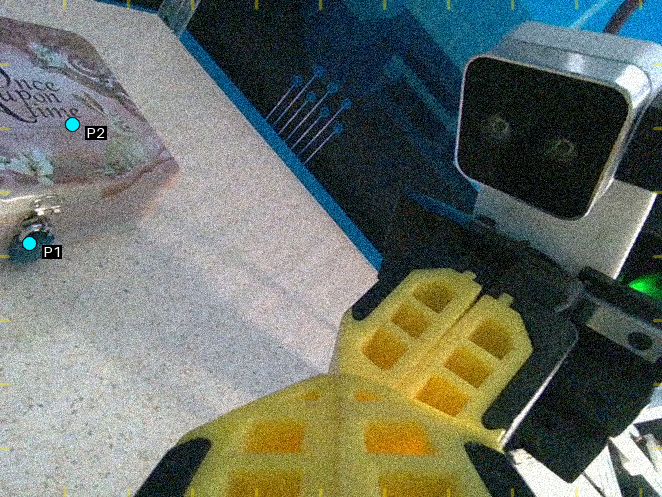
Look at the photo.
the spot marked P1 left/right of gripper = left
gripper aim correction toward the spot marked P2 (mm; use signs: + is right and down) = -211, -16
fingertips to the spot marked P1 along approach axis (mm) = 187
